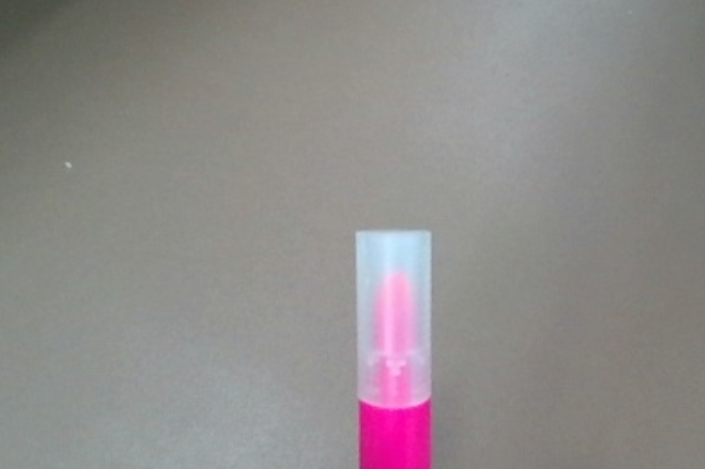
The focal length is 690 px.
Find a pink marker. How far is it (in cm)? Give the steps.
Position in the image: (393, 257)
Endpoints: (361, 454), (430, 453)
Size in the image = √((430 - 361)² + (454 - 453)²) = 69 px
True size ≈ 1.4 cm
Distance from the camera = focal length × true size / size in the image = 690 × 1.4 / 69 = 14.0 cm
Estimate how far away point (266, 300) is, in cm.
33.7
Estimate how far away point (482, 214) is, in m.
0.389
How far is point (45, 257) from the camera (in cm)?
32.4
